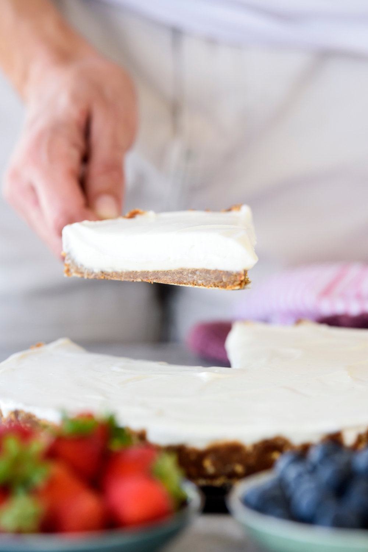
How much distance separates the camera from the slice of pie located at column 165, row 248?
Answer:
About 541 millimetres.
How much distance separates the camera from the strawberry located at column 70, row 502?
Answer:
About 342 millimetres.
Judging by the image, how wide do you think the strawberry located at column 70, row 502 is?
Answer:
Probably around 27 millimetres.
